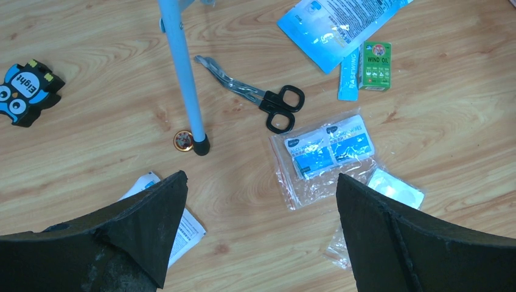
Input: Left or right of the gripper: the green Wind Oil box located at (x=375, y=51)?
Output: right
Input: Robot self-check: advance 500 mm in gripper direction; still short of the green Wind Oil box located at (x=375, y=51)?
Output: nope
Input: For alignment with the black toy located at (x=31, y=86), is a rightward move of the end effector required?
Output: nope
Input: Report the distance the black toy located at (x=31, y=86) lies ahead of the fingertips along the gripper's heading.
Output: 15.9 cm
